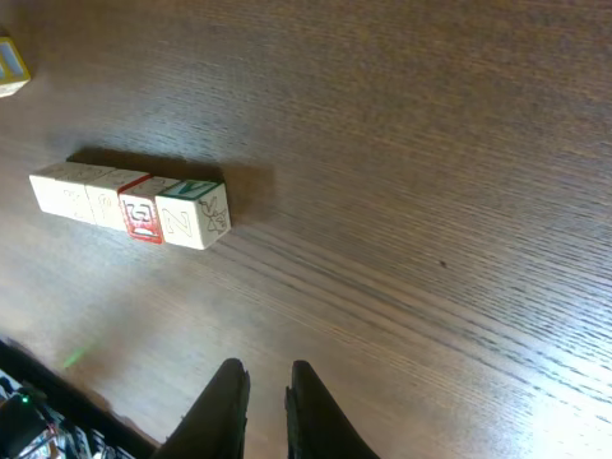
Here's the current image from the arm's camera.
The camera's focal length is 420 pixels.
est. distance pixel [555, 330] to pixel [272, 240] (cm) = 14.4
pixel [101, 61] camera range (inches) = 9.3
